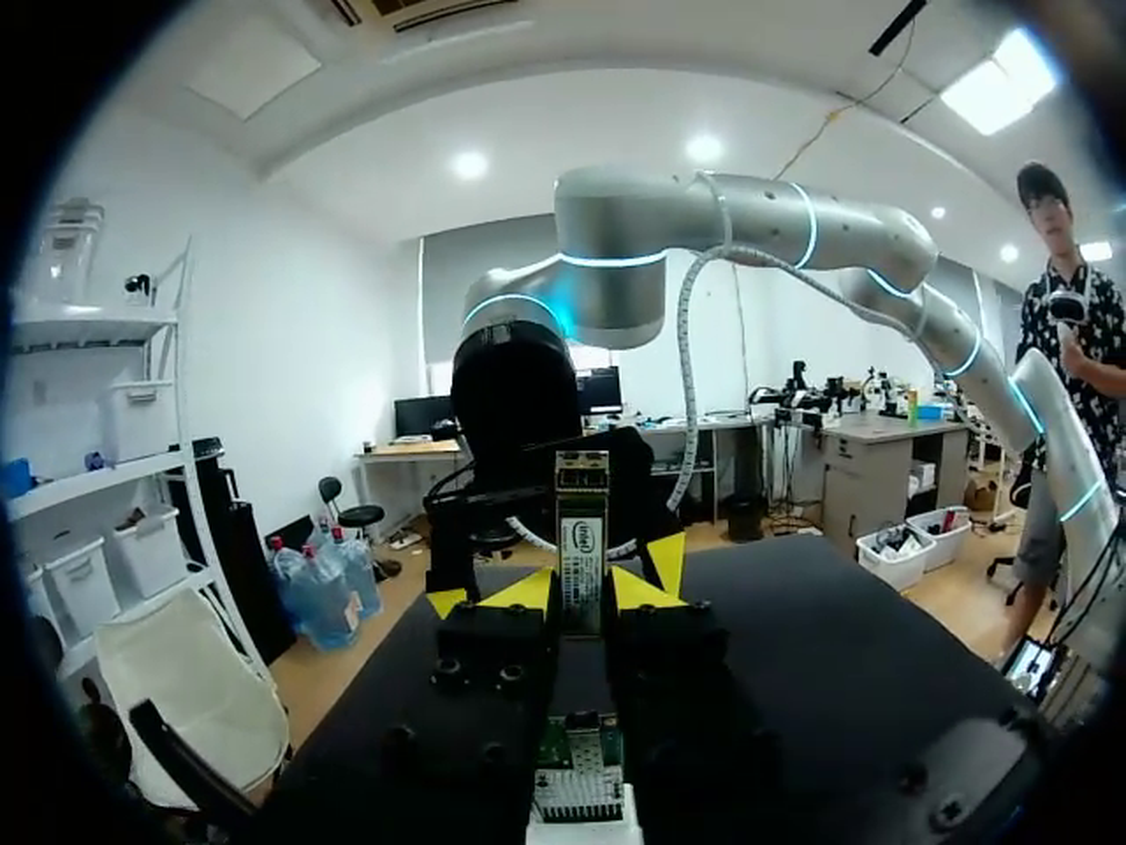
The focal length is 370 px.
Give a pixel on the optical module, and its distance along the optical axis in centimetres.
Answer:
(581, 502), 12 cm
